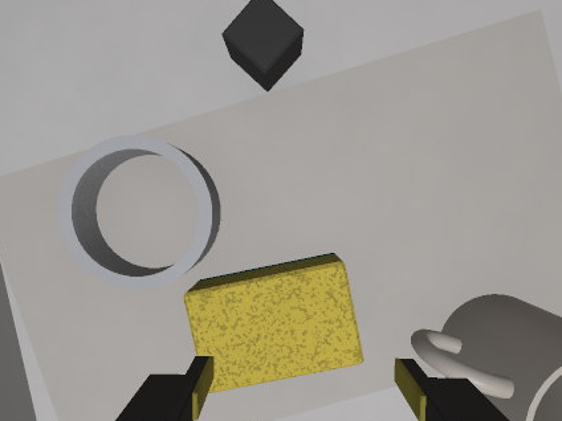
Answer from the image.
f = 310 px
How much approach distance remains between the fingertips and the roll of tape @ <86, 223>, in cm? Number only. 6.2
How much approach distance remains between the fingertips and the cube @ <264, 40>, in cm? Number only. 4.2
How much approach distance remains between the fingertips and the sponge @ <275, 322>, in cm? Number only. 4.0
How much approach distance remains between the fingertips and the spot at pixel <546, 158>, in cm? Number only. 7.2
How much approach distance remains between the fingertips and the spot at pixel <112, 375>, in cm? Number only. 7.2
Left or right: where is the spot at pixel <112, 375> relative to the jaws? left
